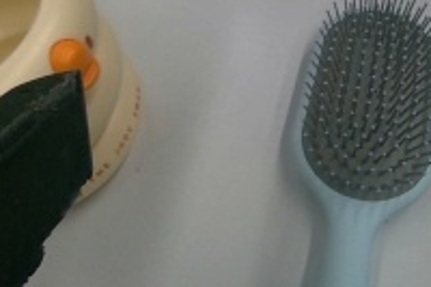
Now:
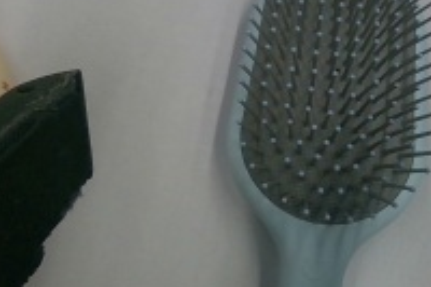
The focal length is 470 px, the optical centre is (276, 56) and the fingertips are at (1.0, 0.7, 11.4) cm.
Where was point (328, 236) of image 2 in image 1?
[363, 210]
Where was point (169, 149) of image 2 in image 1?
[246, 144]
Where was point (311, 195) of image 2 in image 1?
[352, 176]
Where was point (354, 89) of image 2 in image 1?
[386, 102]
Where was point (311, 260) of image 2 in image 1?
[348, 229]
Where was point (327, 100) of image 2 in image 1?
[366, 108]
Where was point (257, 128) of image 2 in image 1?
[314, 125]
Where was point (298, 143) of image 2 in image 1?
[344, 135]
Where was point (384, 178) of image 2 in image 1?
[407, 167]
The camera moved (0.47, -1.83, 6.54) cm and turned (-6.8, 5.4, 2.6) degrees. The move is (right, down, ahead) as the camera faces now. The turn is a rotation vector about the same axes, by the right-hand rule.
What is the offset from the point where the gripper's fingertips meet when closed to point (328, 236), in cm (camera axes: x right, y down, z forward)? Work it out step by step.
Same point in image 1: (363, 210)
Lens distortion: small
Without the rotation = (363, 210) rotated by (6.8, -5.4, -2.6) degrees = (321, 146)
Disparity in y = 146 − 236 = -90 px
Pixels from centre = 146 − 56 = 90 px
Depth = (focal length × move down − pixels from centre × move ahead) ÷ disparity = (470 × (-1.83) − 90 × 6.54) ÷ (-90) = (-860.1 − 588.6) ÷ (-90) = -1448.7 ÷ (-90) = 16.1 cm
Right of the camera = (x − centre x) × depth ÷ focal length = (328 − 276) × 16.1 ÷ 470 = 1.8 cm
Down from the camera = (y − centre y) × depth ÷ focal length = (236 − 56) × 16.1 ÷ 470 = 6.2 cm
From the fingertips = (right, down, depth) − fingertips = (1.8, 6.2, 16.1) − (1.0, 0.7, 11.4) = (0.8, 5.5, 4.7) cm
Is that point where the fingertips would close? no
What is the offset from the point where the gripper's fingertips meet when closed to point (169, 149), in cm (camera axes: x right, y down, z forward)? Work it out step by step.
Same point in image 1: (246, 144)
Lens distortion: small
Without the rotation = (246, 144) rotated by (6.8, -5.4, -2.6) degrees = (205, 90)
Disparity in y = 90 − 149 = -59 px
Pixels from centre = 90 − 56 = 34 px
Depth = (focal length × move down − pixels from centre × move ahead) ÷ disparity = (470 × (-1.83) − 34 × 6.54) ÷ (-59) = (-860.1 − 222.36) ÷ (-59) = -1082.46 ÷ (-59) = 18.3 cm
Right of the camera = (x − centre x) × depth ÷ focal length = (169 − 276) × 18.3 ÷ 470 = -4.2 cm
Down from the camera = (y − centre y) × depth ÷ focal length = (149 − 56) × 18.3 ÷ 470 = 3.6 cm
From the fingertips = (right, down, depth) − fingertips = (-4.2, 3.6, 18.3) − (1.0, 0.7, 11.4) = (-5.2, 2.9, 6.9) cm
Is that point where the fingertips would close? no
